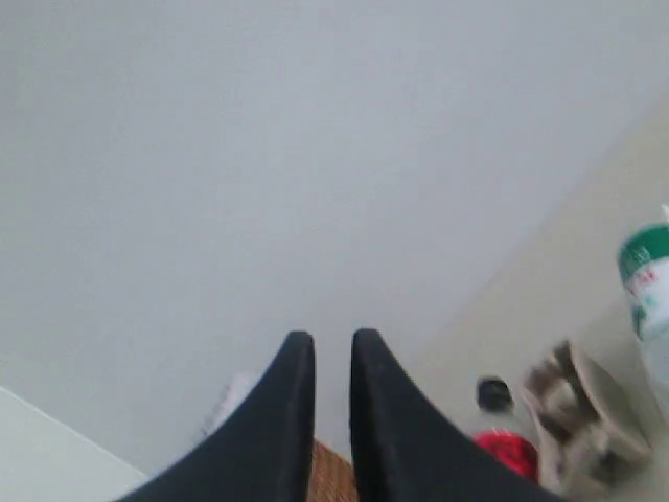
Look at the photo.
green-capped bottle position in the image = 651,282
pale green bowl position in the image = Pale green bowl not visible
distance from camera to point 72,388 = 97 cm
